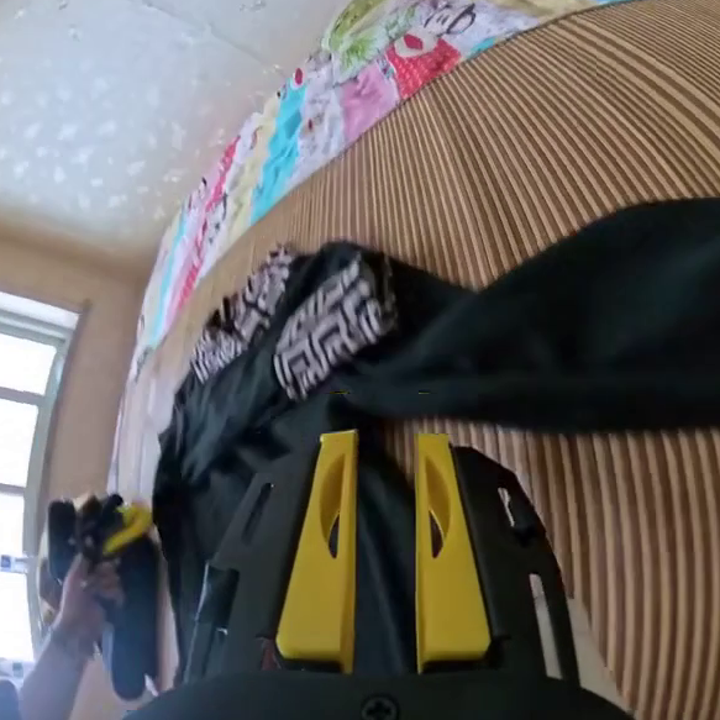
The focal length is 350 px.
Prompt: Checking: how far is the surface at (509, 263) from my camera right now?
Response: The depth is 22.0 cm.

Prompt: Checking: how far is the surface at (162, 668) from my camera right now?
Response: The depth is 39.9 cm.

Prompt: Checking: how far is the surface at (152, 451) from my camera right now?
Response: The depth is 66.8 cm.

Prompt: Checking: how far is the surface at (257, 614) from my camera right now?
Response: The depth is 5.4 cm.

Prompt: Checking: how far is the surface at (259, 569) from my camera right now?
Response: The depth is 6.4 cm.

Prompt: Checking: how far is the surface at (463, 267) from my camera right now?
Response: The depth is 24.6 cm.

